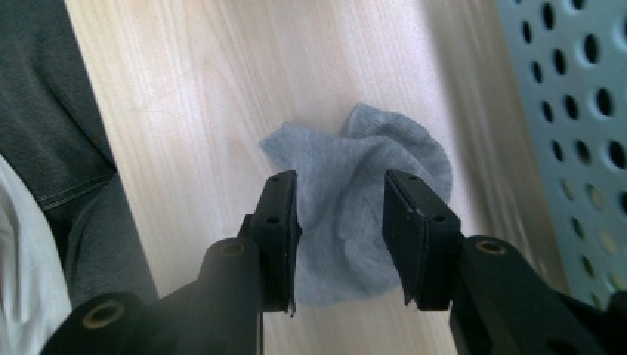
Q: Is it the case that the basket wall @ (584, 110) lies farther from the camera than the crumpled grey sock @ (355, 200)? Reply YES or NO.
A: NO.
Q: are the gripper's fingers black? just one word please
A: yes
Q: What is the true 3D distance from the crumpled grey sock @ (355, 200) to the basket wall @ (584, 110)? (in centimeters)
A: The distance is about 7.9 centimetres.
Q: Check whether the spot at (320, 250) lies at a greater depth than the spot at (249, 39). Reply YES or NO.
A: NO.
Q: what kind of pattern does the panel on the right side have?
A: it has rows of round or oval holes all over it.
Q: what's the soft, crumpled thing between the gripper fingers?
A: it's a piece of grey fabric, possibly a sock.
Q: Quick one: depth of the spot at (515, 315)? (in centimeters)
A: Its depth is about 5.0 centimetres.
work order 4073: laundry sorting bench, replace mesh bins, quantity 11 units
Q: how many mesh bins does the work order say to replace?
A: the work order says to replace 11 units.
